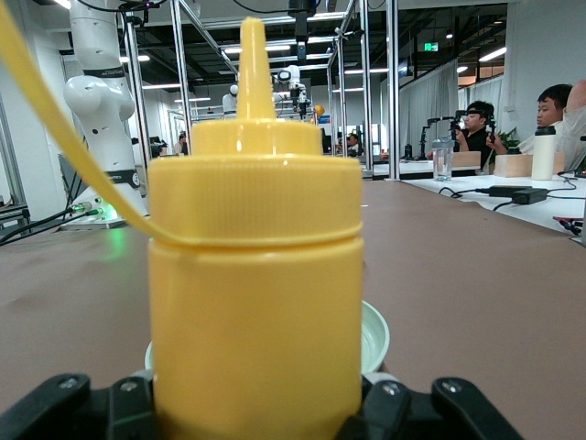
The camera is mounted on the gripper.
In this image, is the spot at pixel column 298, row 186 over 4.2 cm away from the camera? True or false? true
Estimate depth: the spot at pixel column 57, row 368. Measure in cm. approximately 31.1 cm
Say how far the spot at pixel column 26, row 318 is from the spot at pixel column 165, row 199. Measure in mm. approximately 456 mm
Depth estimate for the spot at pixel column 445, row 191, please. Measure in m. approximately 1.232 m
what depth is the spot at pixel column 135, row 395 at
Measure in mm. approximately 103 mm
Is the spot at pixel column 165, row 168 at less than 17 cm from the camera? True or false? true
